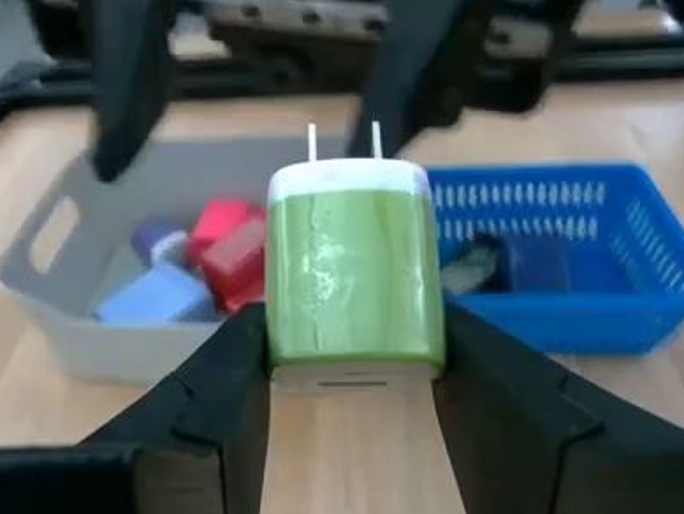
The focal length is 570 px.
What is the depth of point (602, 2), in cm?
64.0
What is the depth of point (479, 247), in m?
0.358
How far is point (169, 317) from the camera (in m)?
0.316
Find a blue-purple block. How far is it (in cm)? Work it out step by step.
Position in the image: (166, 296)
Edges: (104, 300), (206, 290)
Size in pixels = sqrt((206 - 104)^2 + (300 - 290)^2) = 102 px
Actual size ≈ 5.9 cm
Distance = focal length * actual size / size in pixels = 570 * 5.9 / 102 = 33.0 cm
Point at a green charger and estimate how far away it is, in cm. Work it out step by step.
Position in the image: (352, 271)
Edges: (266, 259), (436, 252)
Size in pixels = sqrt((436 - 266)^2 + (259 - 252)^2) = 170 px
Actual size ≈ 2.8 cm
Distance = focal length * actual size / size in pixels = 570 * 2.8 / 170 = 9.4 cm
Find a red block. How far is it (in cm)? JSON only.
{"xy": [224, 215], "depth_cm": 36.9}
